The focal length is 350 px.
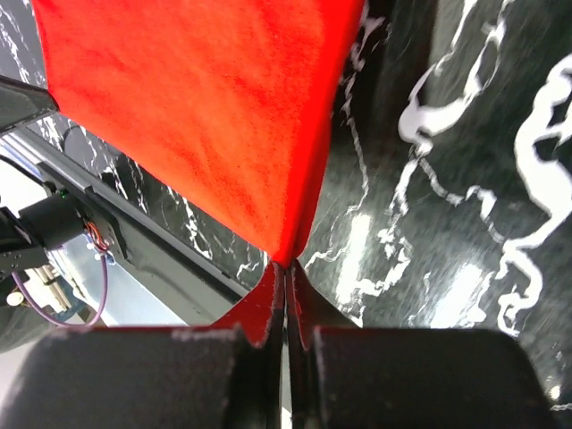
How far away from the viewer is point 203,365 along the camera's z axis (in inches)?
1.26

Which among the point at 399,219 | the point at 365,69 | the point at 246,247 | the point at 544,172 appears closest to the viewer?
the point at 544,172

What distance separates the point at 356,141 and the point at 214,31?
8.1 centimetres

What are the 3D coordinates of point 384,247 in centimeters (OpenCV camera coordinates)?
(4.7, 1.4, 17.5)

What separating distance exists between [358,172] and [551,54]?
3.16 inches

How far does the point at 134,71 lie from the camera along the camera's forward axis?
0.202 m

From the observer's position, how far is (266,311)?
0.088 m

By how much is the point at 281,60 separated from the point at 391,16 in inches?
1.78

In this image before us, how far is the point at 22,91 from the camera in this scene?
252 millimetres

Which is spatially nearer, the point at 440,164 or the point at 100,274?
the point at 440,164

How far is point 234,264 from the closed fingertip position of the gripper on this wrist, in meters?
0.147

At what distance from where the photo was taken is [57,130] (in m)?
0.401

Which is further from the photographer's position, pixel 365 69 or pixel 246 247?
pixel 246 247

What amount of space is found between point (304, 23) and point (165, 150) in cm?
11.8

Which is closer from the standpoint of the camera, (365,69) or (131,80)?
(365,69)

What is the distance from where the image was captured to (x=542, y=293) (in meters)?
0.135

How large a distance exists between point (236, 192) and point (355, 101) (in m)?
0.078

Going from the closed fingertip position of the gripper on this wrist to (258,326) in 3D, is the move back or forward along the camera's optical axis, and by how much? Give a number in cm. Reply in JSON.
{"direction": "back", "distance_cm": 7.1}

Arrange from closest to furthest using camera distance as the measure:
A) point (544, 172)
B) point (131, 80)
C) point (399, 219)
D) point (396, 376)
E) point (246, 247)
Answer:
1. point (396, 376)
2. point (544, 172)
3. point (399, 219)
4. point (131, 80)
5. point (246, 247)

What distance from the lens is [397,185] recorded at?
0.499ft

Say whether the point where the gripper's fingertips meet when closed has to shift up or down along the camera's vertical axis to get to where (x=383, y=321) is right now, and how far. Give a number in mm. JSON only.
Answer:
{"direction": "down", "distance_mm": 41}

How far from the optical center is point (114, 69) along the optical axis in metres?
0.213

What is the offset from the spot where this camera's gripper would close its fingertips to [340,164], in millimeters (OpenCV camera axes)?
(26, -45, 17)

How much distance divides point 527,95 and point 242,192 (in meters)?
0.127

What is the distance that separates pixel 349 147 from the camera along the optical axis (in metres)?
0.158

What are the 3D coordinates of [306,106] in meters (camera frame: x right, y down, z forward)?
(0.007, -0.046, 0.144)

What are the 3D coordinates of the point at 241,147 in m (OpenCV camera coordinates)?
(-0.024, -0.035, 0.173)
